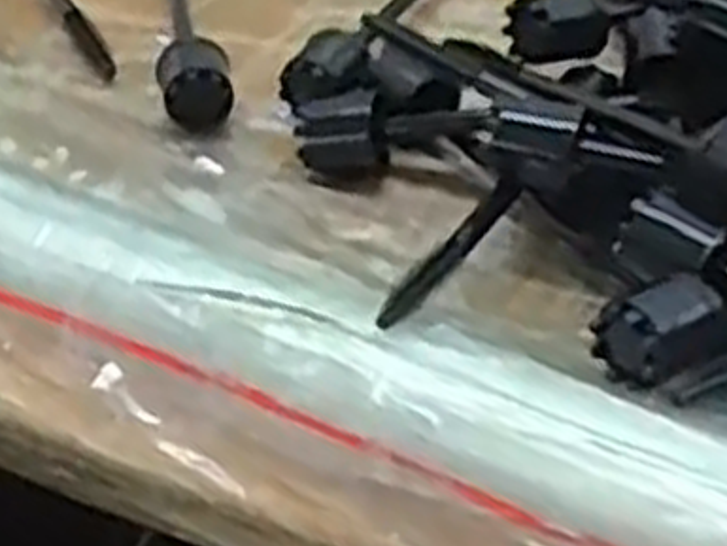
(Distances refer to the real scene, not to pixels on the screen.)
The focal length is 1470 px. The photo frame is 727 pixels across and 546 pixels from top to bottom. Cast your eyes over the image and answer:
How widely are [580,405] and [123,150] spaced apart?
4.61 inches

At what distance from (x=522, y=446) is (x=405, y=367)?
0.02m

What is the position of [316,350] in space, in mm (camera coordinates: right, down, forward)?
(-7, 12, 231)

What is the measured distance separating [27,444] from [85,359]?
1.8 centimetres

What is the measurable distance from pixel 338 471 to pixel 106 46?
0.456 ft

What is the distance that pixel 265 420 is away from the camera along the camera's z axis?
0.23 m

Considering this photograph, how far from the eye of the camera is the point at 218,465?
0.760 feet

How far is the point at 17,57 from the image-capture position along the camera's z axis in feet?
1.07

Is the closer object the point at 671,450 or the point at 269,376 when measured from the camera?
the point at 671,450

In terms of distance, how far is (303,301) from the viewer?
238 mm

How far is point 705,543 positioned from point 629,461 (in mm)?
15

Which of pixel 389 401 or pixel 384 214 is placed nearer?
pixel 389 401

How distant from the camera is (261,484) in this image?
0.23m

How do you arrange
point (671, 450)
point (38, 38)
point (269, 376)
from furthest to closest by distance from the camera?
point (38, 38), point (269, 376), point (671, 450)

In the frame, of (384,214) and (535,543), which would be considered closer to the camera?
(535,543)

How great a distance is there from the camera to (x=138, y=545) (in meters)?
0.38

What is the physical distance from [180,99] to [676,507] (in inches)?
5.39

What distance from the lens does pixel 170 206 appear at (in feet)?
0.90

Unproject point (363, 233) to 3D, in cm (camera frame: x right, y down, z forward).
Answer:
(0.0, -0.7, 27.7)

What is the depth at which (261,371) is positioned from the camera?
0.23 meters

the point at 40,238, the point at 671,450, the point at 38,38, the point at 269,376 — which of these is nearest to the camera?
the point at 671,450

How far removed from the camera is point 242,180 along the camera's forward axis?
28.7 centimetres

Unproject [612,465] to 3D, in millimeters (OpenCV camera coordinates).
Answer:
(34, 27, 209)
